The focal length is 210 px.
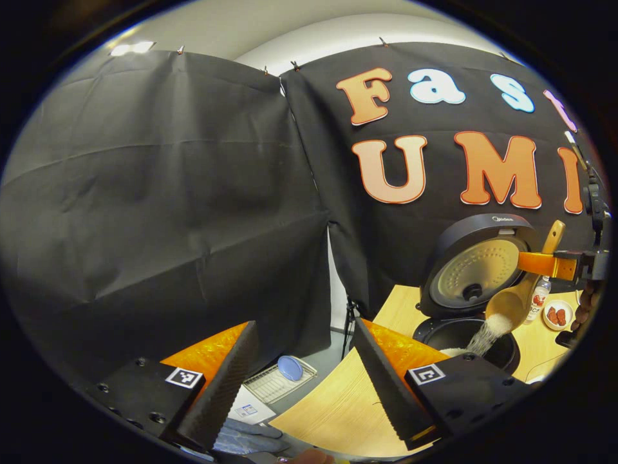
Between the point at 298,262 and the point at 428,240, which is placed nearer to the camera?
the point at 428,240

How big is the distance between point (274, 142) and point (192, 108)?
422 millimetres

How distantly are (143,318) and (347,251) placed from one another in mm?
990

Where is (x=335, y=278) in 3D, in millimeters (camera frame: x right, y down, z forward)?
(158, 313, 1199)

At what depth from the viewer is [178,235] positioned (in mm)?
469

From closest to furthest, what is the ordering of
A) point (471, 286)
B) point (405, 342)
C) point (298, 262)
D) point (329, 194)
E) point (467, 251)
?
point (405, 342) < point (467, 251) < point (471, 286) < point (298, 262) < point (329, 194)

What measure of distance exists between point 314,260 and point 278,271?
0.282m

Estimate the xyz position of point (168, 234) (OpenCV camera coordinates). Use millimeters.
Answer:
(-363, 7, 445)

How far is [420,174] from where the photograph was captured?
703 millimetres

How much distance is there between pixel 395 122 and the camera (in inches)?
27.51

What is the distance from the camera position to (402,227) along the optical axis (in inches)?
32.85

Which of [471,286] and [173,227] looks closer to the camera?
[471,286]

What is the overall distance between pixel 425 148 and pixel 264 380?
162.2 cm

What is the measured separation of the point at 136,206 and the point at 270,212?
49.4cm

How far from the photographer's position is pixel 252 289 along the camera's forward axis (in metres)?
0.684

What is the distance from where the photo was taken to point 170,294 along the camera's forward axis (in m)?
0.430

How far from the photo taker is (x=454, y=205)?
25.04 inches

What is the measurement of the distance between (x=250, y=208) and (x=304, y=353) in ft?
3.959

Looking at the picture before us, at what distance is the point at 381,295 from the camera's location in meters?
1.067

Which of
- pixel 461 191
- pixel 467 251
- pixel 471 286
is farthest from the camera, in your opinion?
pixel 461 191

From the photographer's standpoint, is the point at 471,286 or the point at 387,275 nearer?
the point at 471,286

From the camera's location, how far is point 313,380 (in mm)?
1011

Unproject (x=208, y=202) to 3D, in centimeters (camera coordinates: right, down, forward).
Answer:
(-30.0, -10.3, 55.6)
